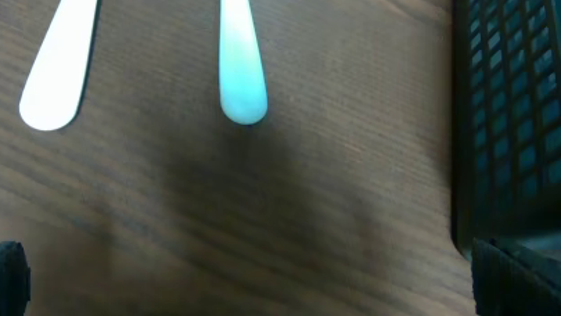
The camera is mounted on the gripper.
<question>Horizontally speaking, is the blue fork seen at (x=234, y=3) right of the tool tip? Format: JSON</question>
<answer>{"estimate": false}</answer>
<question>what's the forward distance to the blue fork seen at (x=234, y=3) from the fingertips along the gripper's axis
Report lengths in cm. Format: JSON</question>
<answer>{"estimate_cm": 17.2}</answer>
